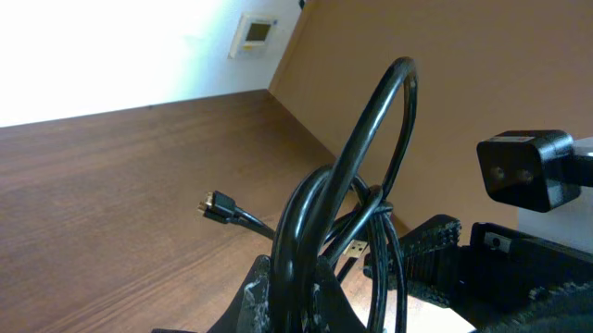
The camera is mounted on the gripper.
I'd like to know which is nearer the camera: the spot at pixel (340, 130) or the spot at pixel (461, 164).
The spot at pixel (461, 164).

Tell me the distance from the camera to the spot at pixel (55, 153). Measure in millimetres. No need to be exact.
Roughly 560mm.

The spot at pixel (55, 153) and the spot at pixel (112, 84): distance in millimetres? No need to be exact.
Roughly 183mm.

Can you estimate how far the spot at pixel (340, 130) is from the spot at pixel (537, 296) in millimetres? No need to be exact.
Roughly 816mm.

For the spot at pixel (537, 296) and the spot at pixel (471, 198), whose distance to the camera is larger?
The spot at pixel (471, 198).

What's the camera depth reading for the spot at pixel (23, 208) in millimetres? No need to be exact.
Roughly 474mm.

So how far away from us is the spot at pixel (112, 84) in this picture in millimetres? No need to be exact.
Roughly 645mm.

